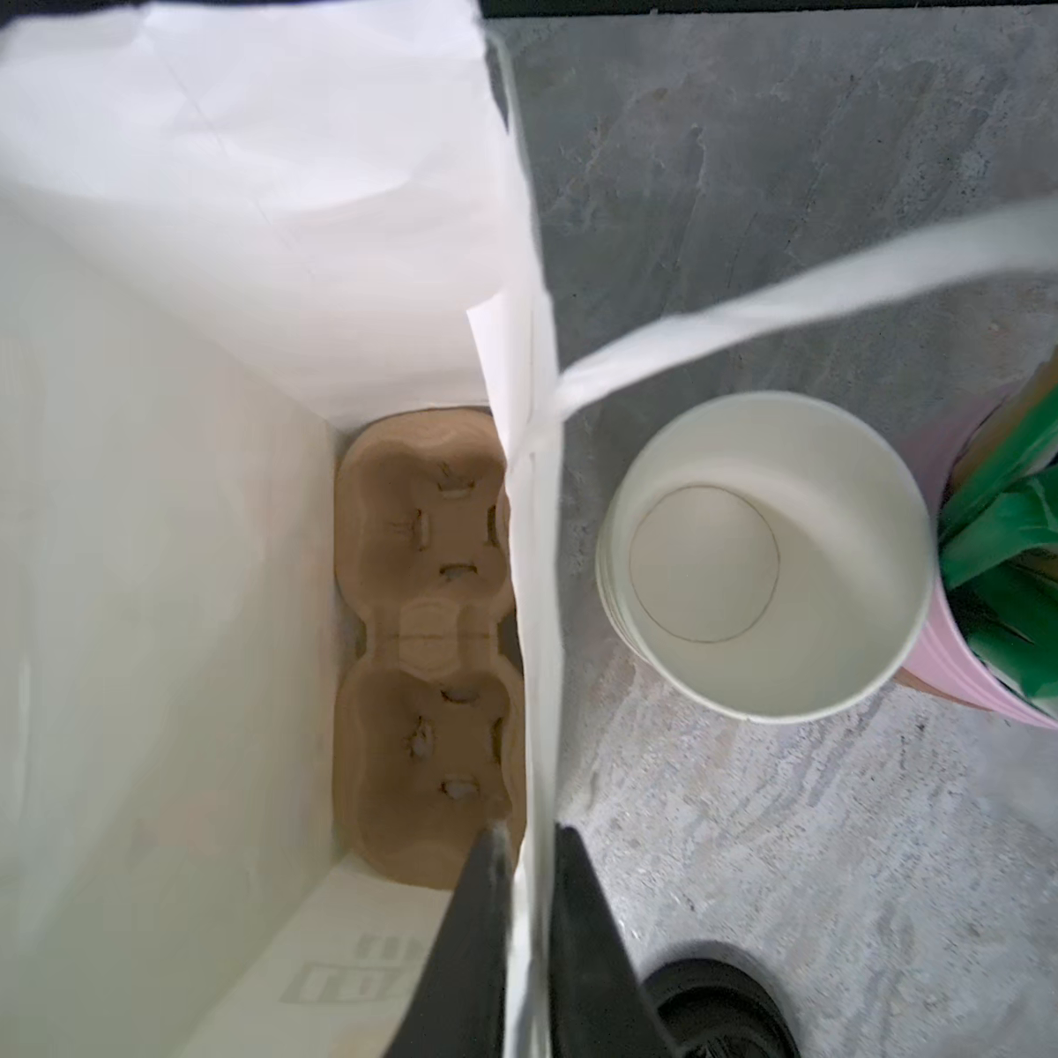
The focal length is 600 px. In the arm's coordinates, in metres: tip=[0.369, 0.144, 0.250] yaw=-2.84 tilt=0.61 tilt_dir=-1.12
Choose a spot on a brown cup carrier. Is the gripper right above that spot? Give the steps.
Brown cup carrier: at (430, 773)
Going straight down, the gripper lands at: (558, 676)
Offset right in the image ≈ -0.069 m
Offset up in the image ≈ -0.047 m
Image right, in the arm's axes = (cos(yaw), sin(yaw)) = (cos(-2.84), sin(-2.84)) = (-0.955, -0.297)
Image up, in the arm's axes = (-sin(yaw), cos(yaw)) = (0.297, -0.955)
Move = offset right * image right + offset up * image up = -0.069 * (-0.955, -0.297) + (-0.047) * (0.297, -0.955) = (0.052, 0.065) m
New position = tip + move = (0.369, 0.144) + (0.052, 0.065) = (0.421, 0.209) m
Distance to move = sqrt(0.052^2 + 0.065^2) = 0.083 m
Lined up (within 0.02 m)? 0.083 >= 0.02, so no
